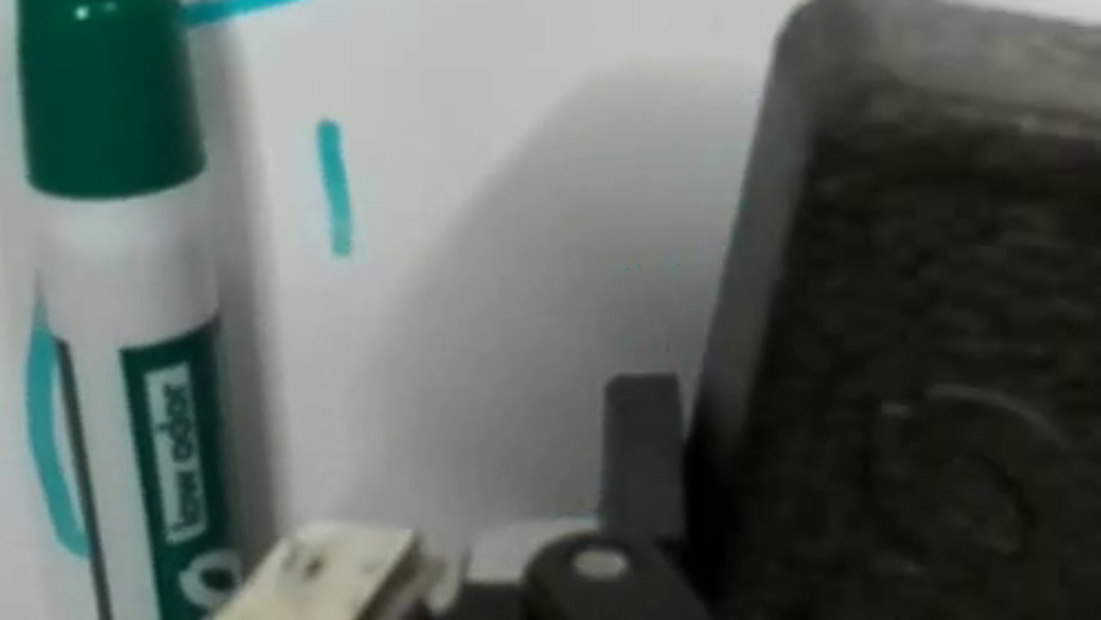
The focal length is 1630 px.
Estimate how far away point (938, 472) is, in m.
0.13
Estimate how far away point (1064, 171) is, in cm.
12.3
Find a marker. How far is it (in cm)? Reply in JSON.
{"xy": [111, 140], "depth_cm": 16.4}
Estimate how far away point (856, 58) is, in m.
0.13
